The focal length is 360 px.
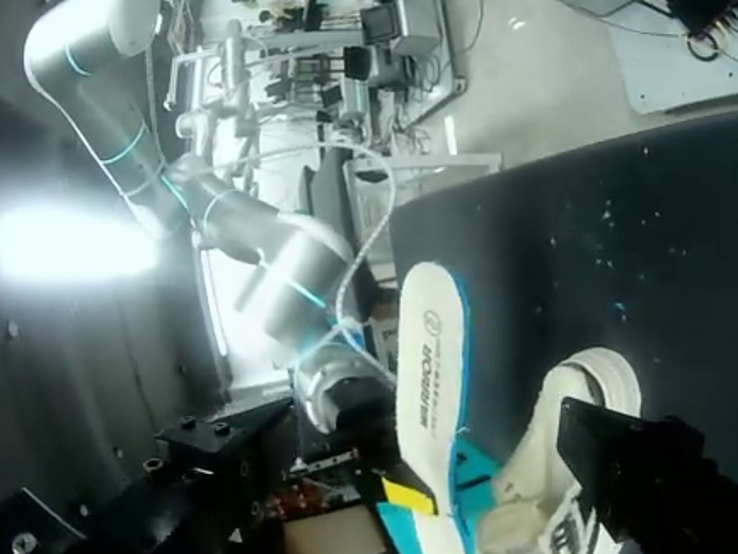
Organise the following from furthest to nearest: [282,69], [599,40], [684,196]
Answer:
1. [282,69]
2. [599,40]
3. [684,196]

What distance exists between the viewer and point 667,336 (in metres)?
0.176

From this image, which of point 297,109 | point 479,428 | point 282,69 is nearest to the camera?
point 479,428

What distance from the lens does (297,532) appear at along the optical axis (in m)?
3.439

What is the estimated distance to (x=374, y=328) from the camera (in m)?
1.417

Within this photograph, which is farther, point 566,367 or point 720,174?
point 566,367

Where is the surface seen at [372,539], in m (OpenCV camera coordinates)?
(-0.096, 2.875, 3.200)

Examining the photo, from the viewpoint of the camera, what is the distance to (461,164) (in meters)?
1.436

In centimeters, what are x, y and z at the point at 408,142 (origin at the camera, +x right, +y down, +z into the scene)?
(25.5, -95.7, 242.0)

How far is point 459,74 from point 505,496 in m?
1.885

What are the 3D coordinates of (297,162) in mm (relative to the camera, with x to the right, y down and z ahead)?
(-889, -1353, 4110)

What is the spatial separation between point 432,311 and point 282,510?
4665mm

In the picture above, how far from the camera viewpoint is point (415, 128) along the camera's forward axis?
89.22 inches

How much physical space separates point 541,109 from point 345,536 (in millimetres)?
4291

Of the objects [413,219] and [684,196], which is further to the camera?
[413,219]

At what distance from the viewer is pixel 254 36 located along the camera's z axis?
1564 mm

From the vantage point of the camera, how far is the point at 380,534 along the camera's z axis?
3257mm

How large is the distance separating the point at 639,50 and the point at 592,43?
0.262 metres

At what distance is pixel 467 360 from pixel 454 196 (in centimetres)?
34.5

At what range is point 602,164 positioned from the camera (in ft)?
0.691

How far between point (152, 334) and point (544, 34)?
5.462 m

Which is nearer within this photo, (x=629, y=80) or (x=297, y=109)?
(x=629, y=80)

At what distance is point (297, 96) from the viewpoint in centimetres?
344.8
